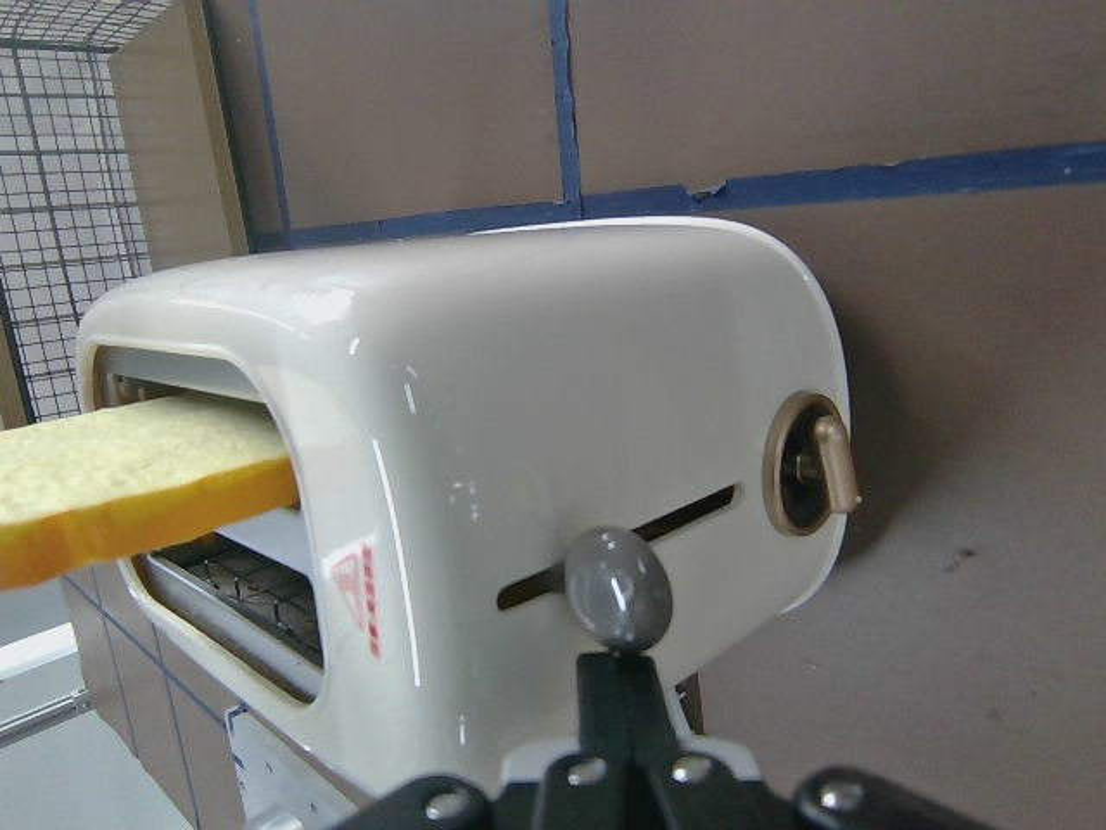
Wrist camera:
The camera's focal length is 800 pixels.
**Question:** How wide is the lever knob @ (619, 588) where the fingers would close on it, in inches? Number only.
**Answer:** 0.8

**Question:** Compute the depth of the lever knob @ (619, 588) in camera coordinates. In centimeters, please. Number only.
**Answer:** 15.2

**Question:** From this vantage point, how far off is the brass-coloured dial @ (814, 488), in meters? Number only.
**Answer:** 0.217

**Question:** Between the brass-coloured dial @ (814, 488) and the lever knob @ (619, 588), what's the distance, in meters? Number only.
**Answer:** 0.088

